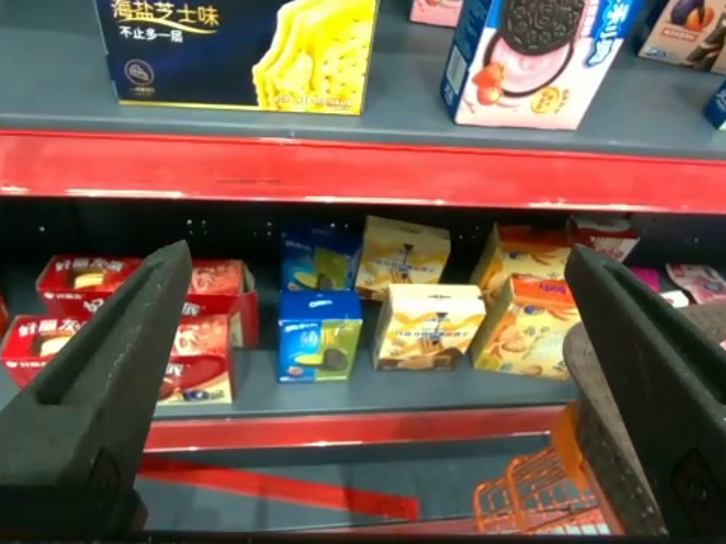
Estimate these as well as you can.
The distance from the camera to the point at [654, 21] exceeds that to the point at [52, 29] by 9 centimetres.
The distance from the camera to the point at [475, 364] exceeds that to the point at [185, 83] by 39 centimetres.
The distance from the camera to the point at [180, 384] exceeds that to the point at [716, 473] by 46 centimetres.
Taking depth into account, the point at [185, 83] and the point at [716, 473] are 29 centimetres apart.
